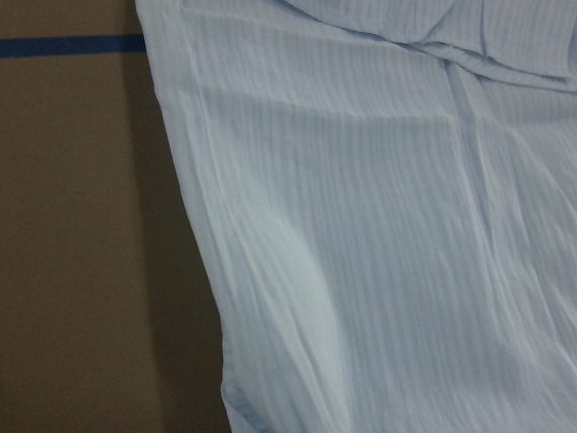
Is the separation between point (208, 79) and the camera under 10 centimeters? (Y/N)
N

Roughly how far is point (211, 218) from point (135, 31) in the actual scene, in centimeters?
Approximately 10.7 centimeters

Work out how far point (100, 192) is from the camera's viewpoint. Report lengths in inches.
Approximately 8.1 inches

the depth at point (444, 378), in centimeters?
Approximately 20.7 centimeters

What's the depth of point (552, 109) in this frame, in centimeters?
Approximately 26.7 centimeters

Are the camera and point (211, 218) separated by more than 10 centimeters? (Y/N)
Y

